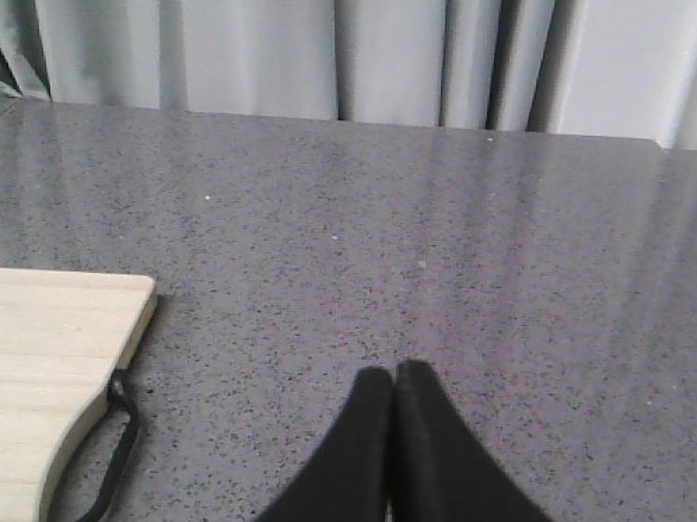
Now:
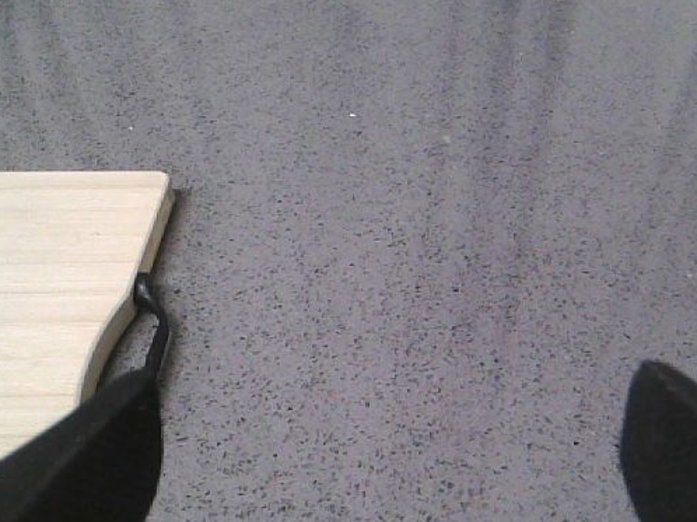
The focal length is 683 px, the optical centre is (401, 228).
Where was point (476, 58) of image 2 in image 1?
[452, 195]
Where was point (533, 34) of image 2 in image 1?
[505, 178]
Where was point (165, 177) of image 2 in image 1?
[151, 281]
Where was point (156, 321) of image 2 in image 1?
[126, 418]
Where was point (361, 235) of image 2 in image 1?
[336, 347]
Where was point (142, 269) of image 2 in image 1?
[119, 365]
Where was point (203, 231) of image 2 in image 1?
[182, 335]
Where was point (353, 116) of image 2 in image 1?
[335, 239]
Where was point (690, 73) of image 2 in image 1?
[647, 221]
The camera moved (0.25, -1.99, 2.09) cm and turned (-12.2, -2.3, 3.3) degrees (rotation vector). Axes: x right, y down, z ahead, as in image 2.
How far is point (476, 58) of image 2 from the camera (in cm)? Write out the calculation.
In image 1: (452, 195)
Lens distortion: small
With the camera's turn undone = (452, 195) rotated by (12.2, 2.3, -3.3) degrees = (476, 41)
Parallax in y = 41 - 58 = -17 px
Pixels from centre = 41 - 228 = -187 px
Depth = (focal length × move down - pixels from centre × move ahead) / parallax = (683 × (-1.99) - (-187) × 2.09) / (-17) = (-1359.17 - (-390.83)) / (-17) = -968.34 / (-17) = 57.0 cm
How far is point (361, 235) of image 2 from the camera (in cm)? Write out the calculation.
In image 1: (336, 347)
Lens distortion: small
With the camera's turn undone = (336, 347) rotated by (12.2, 2.3, -3.3) degrees = (367, 203)
Parallax in y = 203 - 235 = -32 px
Pixels from centre = 203 - 228 = -25 px
Depth = (focal length × move down - pixels from centre × move ahead) / parallax = (683 × (-1.99) - (-25) × 2.09) / (-32) = (-1359.17 - (-52.25)) / (-32) = -1306.92 / (-32) = 40.8 cm
